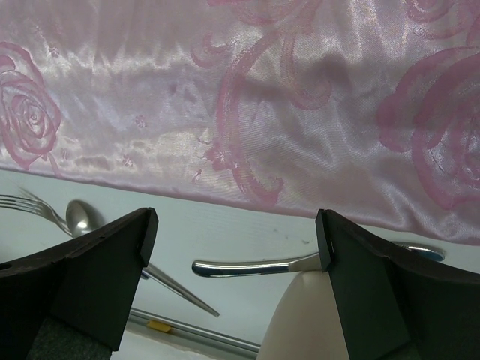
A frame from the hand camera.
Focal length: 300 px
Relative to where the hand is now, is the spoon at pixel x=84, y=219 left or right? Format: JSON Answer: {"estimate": "left"}
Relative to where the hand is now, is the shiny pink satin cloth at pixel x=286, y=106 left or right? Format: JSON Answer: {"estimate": "right"}
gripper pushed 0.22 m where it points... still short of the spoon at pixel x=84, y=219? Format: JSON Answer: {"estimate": false}
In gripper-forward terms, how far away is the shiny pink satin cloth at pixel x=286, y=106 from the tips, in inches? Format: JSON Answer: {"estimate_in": 3.0}
